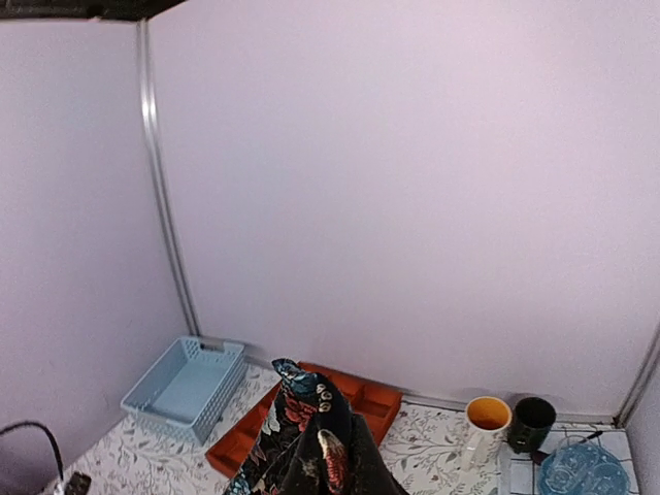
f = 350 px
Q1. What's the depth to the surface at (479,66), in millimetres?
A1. I'd estimate 489 mm.

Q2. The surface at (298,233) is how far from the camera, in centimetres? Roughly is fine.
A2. Maybe 74 cm.

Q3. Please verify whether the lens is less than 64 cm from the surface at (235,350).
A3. No

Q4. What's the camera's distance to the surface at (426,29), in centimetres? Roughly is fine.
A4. 50 cm or so.

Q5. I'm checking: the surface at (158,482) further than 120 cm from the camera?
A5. No

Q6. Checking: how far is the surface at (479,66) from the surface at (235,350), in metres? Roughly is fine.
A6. approx 0.83 m

